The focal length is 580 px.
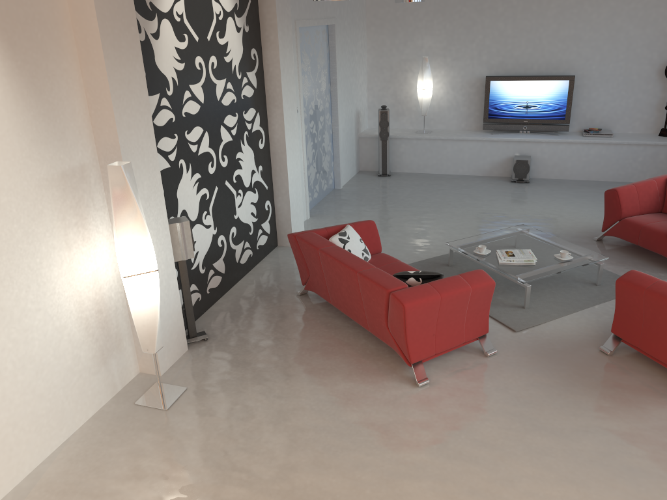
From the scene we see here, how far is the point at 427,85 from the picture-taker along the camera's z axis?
31.6 feet

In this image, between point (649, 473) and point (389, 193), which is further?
point (389, 193)

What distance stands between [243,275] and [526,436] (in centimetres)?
348

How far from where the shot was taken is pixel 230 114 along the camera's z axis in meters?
5.69

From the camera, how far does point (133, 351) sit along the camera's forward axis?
14.9 ft

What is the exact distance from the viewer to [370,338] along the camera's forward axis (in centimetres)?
499

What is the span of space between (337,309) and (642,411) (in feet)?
8.66

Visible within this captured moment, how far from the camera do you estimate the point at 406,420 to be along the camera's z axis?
3969 millimetres

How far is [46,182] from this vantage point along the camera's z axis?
3.57 m

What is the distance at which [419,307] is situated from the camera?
163 inches

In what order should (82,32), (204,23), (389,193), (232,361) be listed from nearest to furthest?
(82,32) → (232,361) → (204,23) → (389,193)

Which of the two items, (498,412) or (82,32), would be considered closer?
(82,32)

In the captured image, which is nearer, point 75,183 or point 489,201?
point 75,183

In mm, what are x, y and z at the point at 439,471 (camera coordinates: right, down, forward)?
(648, 1349, 3513)

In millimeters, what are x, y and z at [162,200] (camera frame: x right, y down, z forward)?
(-1302, -379, 4398)

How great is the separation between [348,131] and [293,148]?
2869 millimetres

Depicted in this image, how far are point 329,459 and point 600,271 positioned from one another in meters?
3.51

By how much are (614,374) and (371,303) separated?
1906 millimetres

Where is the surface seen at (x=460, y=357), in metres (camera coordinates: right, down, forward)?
(1.03, 0.86, 4.66)

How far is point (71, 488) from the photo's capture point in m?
3.50

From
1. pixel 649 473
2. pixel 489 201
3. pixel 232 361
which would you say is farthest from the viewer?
pixel 489 201

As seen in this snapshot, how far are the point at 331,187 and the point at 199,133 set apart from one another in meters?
4.17

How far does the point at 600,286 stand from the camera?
18.8ft
